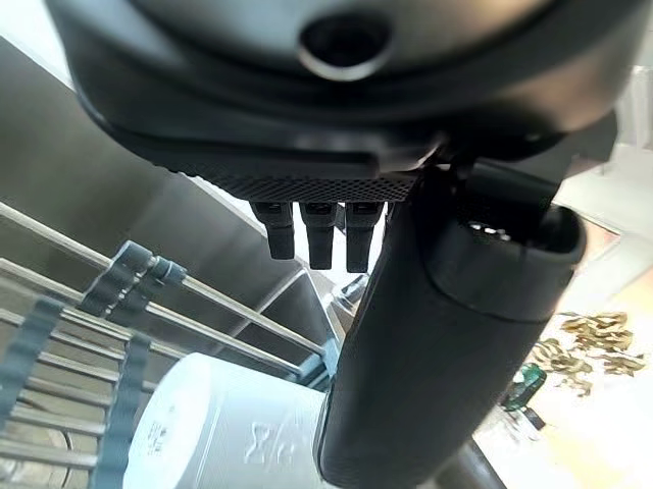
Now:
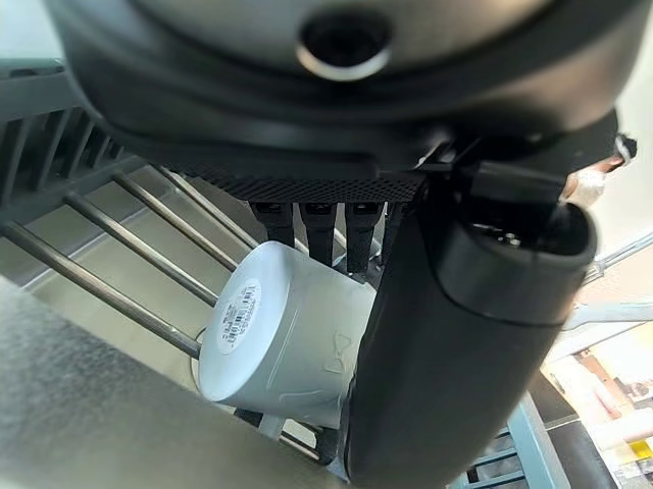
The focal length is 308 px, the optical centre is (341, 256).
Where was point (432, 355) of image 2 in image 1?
on the gripper
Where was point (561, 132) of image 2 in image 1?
on the gripper
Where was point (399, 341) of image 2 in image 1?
on the gripper
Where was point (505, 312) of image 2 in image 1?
on the gripper
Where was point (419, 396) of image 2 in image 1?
on the gripper
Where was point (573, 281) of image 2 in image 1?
on the gripper
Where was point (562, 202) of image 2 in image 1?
on the gripper
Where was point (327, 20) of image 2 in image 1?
on the gripper
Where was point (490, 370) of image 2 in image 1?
on the gripper
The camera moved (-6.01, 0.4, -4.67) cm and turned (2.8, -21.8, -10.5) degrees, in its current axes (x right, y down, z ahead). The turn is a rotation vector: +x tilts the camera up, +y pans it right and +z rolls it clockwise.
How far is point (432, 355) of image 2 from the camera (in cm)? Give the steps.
Match in image 1: it moves with the camera, so can't triangulate
Depth by eye ≈ 6.0 cm
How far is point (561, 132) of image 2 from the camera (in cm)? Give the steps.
Match in image 1: it moves with the camera, so can't triangulate
Depth by eye ≈ 5.2 cm
